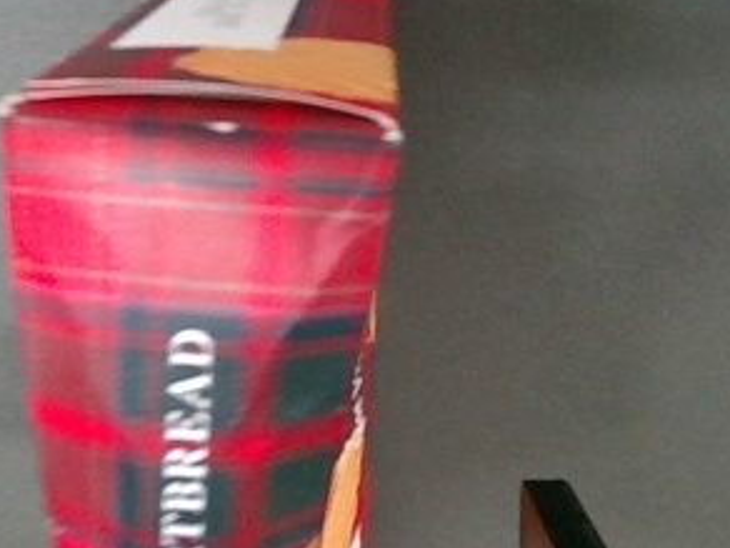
What's the distance to the point at (618, 248) from the camera position?
A) 2 cm B) 5 cm C) 10 cm D) 21 cm
D) 21 cm
Tell me which of the point at (518, 26) and the point at (333, 108) sits nearer to the lens.
A) the point at (518, 26) B) the point at (333, 108)
B) the point at (333, 108)
Give the depth of the point at (533, 454) relative to the camera.
A) 42 cm B) 23 cm C) 13 cm
B) 23 cm
What's the depth of the point at (353, 148) in this frame?
A) 5 cm B) 9 cm
B) 9 cm
